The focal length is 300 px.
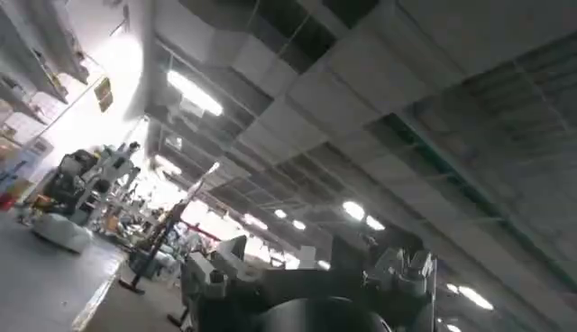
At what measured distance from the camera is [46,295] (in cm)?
124.2

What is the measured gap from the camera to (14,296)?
1.113m

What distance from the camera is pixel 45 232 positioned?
211.4cm

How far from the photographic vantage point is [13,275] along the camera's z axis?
125.9 cm
